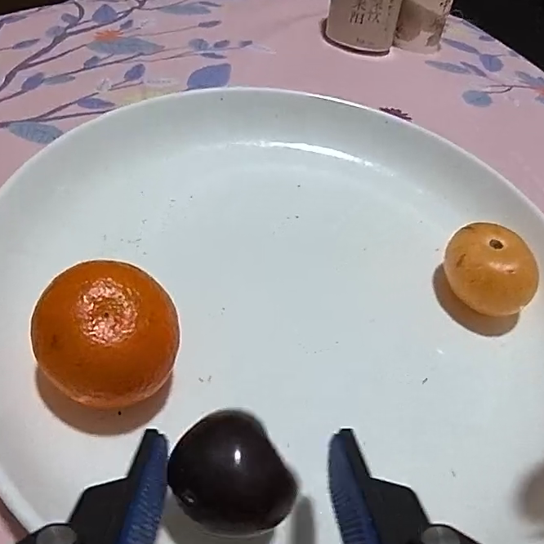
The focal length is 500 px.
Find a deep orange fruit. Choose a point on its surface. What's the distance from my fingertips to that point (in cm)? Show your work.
Where the fingertips would meet: pixel (245, 452), depth: about 13.1 cm
Deep orange fruit: pixel (106, 333), depth: about 13.8 cm
Ahead = object depth - fingertip depth = 13.8 - 13.1 = 0.7 cm
Right of the fingertips: about -3.9 cm
Down from the fingertips: about -3.1 cm
Straight-line distance = sqrt(ahead^2 + right^2 + down^2) = sqrt(0.7^2 + (-3.9)^2 + (-3.1)^2) = 5.0 cm
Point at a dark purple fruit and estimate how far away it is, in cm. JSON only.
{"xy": [229, 477], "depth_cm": 11.0}
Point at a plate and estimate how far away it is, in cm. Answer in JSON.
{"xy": [292, 223], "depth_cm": 23.0}
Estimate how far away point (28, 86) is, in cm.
32.0
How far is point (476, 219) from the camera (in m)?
0.23
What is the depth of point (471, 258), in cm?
19.0
